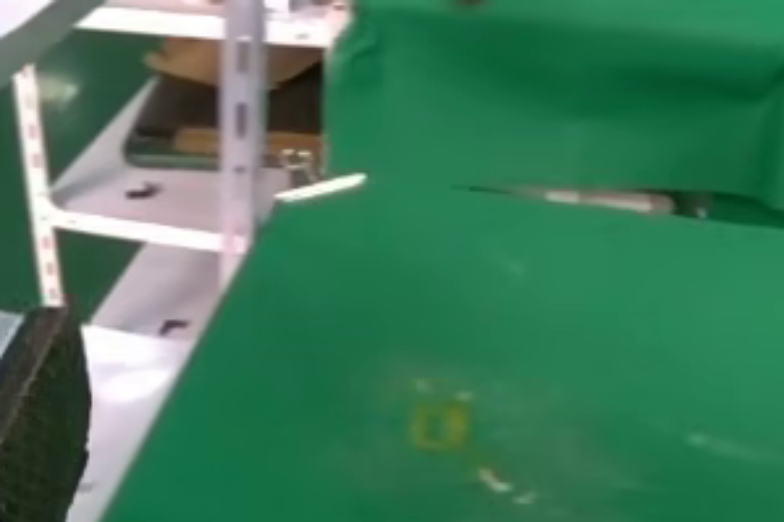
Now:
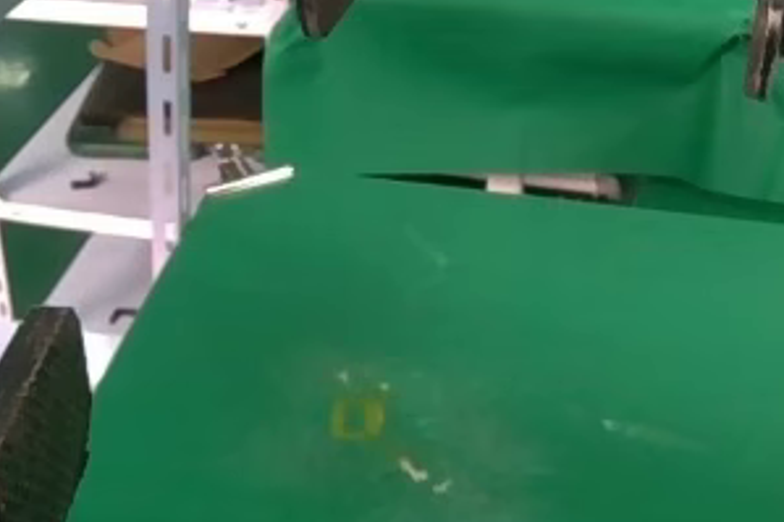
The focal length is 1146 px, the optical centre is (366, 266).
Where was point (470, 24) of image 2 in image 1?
[535, 37]
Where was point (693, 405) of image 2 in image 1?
[781, 420]
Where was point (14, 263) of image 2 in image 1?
[68, 271]
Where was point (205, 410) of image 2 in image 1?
[281, 415]
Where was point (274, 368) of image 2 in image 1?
[349, 375]
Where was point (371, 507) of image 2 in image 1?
[453, 517]
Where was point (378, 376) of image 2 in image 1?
[458, 386]
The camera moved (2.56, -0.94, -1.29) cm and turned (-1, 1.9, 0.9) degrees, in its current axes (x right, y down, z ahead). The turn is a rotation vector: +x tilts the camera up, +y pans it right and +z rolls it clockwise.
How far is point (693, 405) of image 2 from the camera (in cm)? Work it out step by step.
Match in image 1: (781, 420)
Lens distortion: small
With the camera's turn undone = (781, 420) rotated by (1, -1.9, -0.9) degrees = (740, 392)
Shift in x = 740 − 693 = 47 px
Pixels from centre = 740 − 366 = 374 px
Depth = (focal length × move right − pixels from centre × move ahead) ÷ shift = (1146 × 2.56 − 374 × (-1.29)) ÷ 47 = (2933.76 − (-482.46)) ÷ 47 = 3416.22 ÷ 47 = 72.7 cm
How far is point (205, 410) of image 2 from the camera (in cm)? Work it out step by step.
Match in image 1: (281, 415)
Lens distortion: small
With the camera's turn undone = (281, 415) rotated by (1, -1.9, -0.9) degrees = (245, 397)
Shift in x = 245 − 205 = 40 px
Pixels from centre = 245 − 366 = -121 px
Depth = (focal length × move right − pixels from centre × move ahead) ÷ shift = (1146 × 2.56 − (-121) × (-1.29)) ÷ 40 = (2933.76 − 156.09) ÷ 40 = 2777.67 ÷ 40 = 69.4 cm
